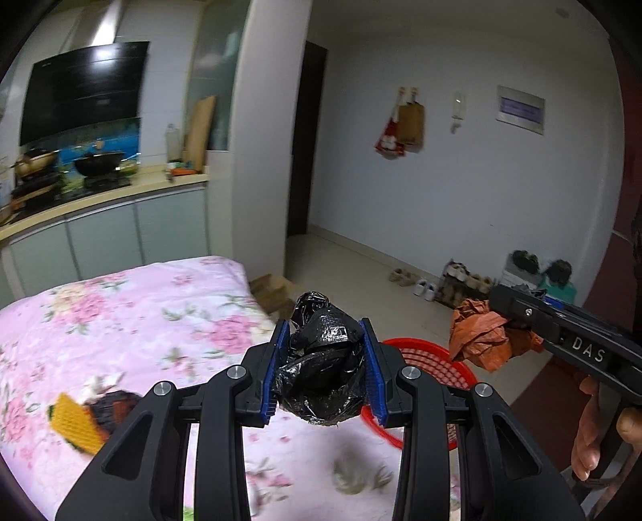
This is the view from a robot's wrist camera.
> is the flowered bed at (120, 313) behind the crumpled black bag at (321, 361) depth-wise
yes
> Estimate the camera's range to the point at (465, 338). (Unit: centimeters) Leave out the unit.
14.9
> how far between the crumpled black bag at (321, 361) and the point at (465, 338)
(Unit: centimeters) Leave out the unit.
11.6
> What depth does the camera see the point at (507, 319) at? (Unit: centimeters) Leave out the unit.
13.3
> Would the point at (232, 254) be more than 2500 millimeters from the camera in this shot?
no
